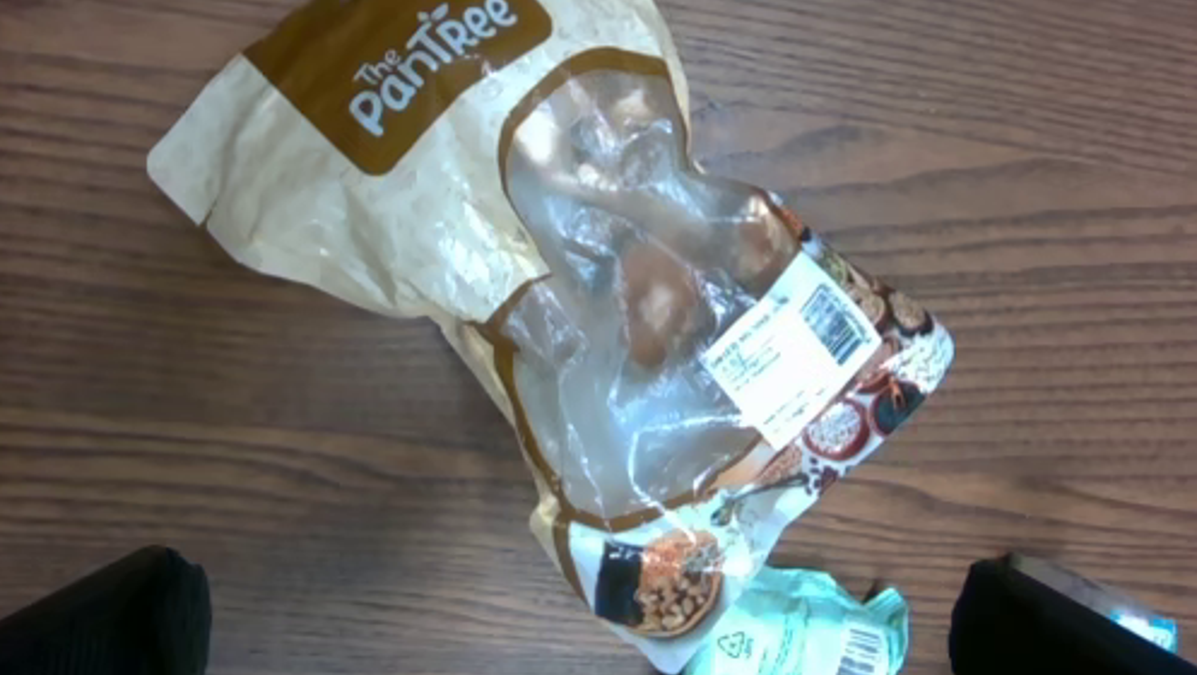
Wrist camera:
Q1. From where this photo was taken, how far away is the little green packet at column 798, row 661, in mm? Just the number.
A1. 258

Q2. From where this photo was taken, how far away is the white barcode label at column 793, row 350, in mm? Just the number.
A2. 232

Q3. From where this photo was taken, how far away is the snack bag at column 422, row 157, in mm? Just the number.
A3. 199

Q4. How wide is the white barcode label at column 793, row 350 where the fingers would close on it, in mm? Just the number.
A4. 47

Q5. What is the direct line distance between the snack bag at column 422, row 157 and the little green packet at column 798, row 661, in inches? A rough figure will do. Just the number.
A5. 8

